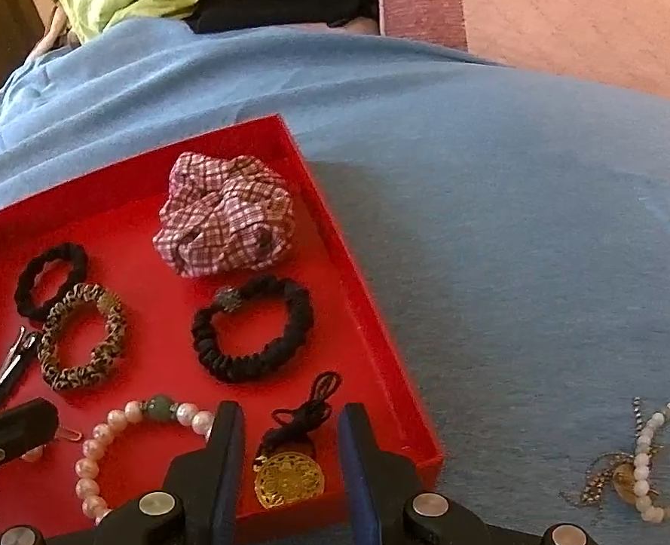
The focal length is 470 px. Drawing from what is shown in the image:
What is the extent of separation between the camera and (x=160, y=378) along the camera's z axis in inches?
7.67

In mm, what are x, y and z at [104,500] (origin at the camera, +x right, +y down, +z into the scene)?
(-91, 92, 153)

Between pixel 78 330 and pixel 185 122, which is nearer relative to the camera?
pixel 78 330

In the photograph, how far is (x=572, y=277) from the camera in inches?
8.28

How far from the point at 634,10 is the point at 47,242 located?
0.554m

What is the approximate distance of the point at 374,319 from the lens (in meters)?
0.172

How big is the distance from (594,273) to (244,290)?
17.6cm

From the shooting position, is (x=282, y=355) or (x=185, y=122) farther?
(x=185, y=122)

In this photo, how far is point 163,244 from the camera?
0.217 meters

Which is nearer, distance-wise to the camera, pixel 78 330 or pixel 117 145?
pixel 78 330

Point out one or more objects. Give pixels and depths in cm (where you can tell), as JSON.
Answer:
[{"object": "pendant", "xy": [288, 480], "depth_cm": 15.3}, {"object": "tray", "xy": [371, 347]}]

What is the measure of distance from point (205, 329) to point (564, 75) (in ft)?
1.396

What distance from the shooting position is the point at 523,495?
145 mm

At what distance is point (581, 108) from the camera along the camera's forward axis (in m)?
0.328

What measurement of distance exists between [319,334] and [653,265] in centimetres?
18.3

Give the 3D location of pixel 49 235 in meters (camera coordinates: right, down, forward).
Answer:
(-0.200, -0.028, 0.281)

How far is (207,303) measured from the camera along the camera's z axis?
223 mm

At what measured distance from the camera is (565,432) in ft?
0.521
